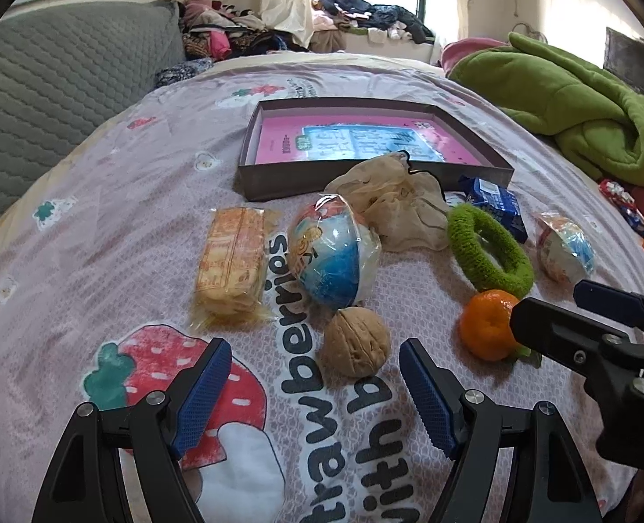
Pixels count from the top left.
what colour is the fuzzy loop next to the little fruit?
the fuzzy loop is green.
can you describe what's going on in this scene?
a bunch of small items, like a walnut, wrapped snacks and a small sheer pouch, are laid out on a bed with a strawberry-print cover. a shallow dark box sits behind them, and there are blankets and piles of clothes in the background. black gripper fingers with blue pads reach in from the bottom and the right.
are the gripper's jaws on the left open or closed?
they're open, with a wide gap between the two fingers.
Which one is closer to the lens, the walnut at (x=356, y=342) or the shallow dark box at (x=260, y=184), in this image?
That's the walnut.
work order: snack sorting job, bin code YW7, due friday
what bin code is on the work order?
bin code YW7
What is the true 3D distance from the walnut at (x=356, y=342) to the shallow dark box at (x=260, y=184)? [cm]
Roughly 16.9 cm.
